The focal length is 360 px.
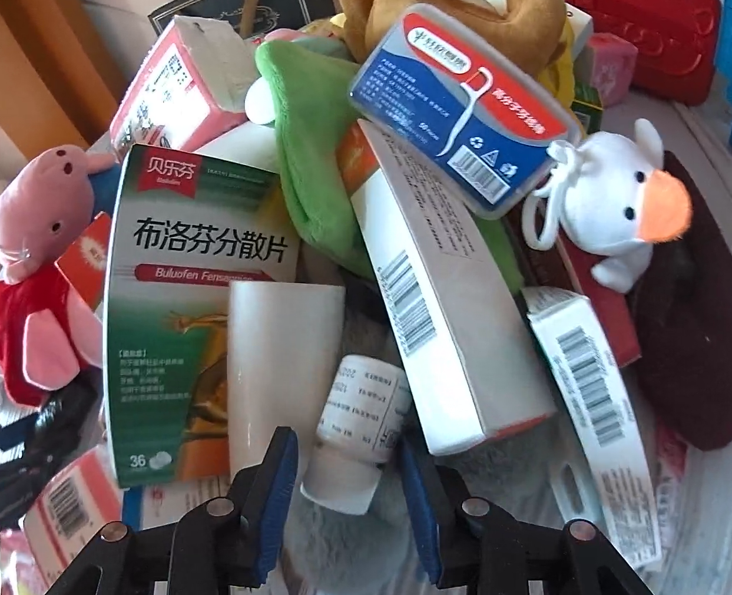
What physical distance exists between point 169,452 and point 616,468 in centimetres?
16.8

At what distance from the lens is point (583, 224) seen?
0.112m

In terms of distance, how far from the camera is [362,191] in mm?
135

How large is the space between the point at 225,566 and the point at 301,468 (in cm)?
5.9

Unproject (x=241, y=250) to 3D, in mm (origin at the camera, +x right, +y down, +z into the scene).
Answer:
(-51, -21, 145)

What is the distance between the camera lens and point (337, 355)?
128mm

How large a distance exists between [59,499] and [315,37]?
1.188 ft

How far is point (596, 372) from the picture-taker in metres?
0.084

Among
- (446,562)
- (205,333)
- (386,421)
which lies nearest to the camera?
(446,562)

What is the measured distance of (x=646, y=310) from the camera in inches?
5.55

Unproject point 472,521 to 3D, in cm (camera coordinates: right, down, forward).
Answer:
(2.4, 4.9, 6.7)

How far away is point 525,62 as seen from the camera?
5.54 inches

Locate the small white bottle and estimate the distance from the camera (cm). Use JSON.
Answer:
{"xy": [361, 418], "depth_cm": 10.8}

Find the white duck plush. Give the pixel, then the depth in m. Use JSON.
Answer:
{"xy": [615, 212], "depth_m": 0.103}

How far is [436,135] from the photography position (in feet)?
0.423

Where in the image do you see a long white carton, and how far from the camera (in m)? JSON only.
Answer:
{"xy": [444, 318], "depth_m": 0.099}

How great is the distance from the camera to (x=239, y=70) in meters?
0.166

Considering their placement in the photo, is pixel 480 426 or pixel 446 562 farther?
pixel 480 426

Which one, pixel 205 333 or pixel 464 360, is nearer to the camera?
pixel 464 360

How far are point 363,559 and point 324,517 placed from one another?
2.2 cm

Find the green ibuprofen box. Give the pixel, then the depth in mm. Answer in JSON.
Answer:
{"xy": [191, 306], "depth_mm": 132}
